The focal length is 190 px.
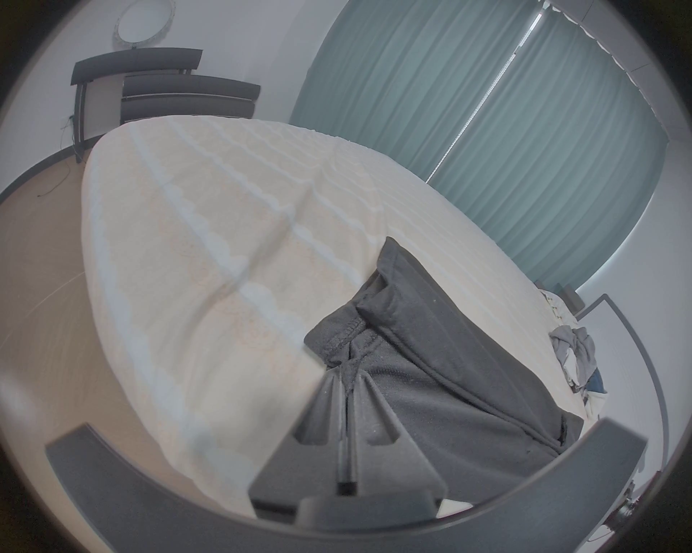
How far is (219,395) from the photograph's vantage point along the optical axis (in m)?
0.069

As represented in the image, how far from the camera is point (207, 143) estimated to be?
20.9 cm

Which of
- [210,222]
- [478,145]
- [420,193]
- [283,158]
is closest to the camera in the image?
[210,222]

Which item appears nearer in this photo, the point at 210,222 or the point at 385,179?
the point at 210,222

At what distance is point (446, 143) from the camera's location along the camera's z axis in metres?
1.197

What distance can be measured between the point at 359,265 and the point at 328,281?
0.043 m

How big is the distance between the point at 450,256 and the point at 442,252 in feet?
0.079

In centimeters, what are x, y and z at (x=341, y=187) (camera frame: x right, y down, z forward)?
(-0.6, -15.1, 29.5)

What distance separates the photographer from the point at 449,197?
54.38 inches

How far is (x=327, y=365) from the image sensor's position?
0.330ft

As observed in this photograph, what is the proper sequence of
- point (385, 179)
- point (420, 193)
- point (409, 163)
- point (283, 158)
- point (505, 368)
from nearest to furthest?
point (505, 368), point (283, 158), point (385, 179), point (420, 193), point (409, 163)

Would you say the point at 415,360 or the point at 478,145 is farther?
the point at 478,145

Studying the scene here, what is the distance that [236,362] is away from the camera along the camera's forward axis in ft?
0.272

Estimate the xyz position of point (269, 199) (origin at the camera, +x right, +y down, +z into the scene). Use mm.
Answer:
(-79, -81, 179)

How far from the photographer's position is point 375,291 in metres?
0.152

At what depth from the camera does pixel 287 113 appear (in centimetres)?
177.1

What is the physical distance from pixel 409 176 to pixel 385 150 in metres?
0.927

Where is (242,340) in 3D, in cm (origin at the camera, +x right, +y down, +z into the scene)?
(-5.6, 3.4, 9.1)

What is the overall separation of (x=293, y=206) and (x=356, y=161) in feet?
1.330

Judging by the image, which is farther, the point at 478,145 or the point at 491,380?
the point at 478,145

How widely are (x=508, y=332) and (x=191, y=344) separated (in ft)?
1.323

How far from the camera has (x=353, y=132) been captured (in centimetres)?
156.7

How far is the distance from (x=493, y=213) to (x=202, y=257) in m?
1.807
